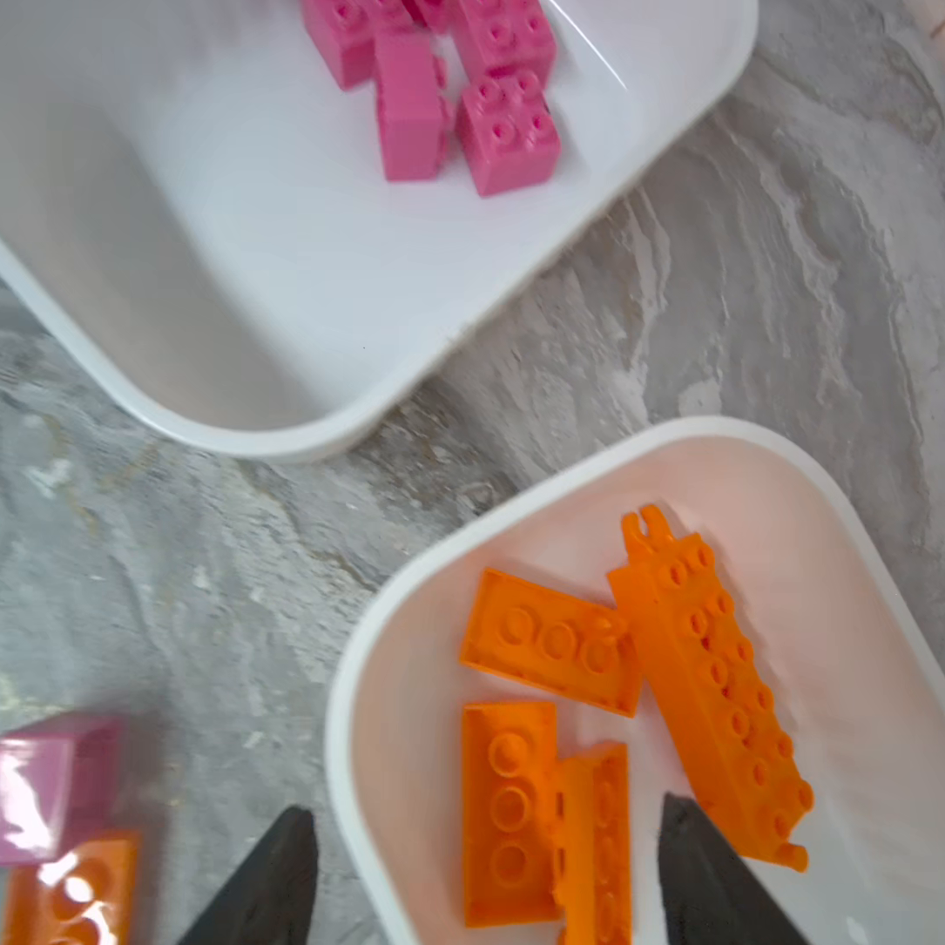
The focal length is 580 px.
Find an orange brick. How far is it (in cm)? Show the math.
Pixel: (70, 896)
Edge pixels: (4, 928), (128, 940)
Size in pixels = sqrt((128 - 4)^2 + (940 - 928)^2) = 125 px
Physical size ≈ 3.5 cm
Distance from the camera = focal length * physical size / size in pixels = 580 * 3.5 / 125 = 16.2 cm
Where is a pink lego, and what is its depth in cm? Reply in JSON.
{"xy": [52, 766], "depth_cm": 16.1}
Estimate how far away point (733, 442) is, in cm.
17.5
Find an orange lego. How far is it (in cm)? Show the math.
Pixel: (714, 697)
Edge pixels: (662, 714), (758, 674)
Size in pixels = sqrt((758 - 662)^2 + (714 - 674)^2) = 104 px
Physical size ≈ 3.7 cm
Distance from the camera = focal length * physical size / size in pixels = 580 * 3.7 / 104 = 20.6 cm
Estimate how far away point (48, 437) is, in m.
0.201
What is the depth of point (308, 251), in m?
0.223
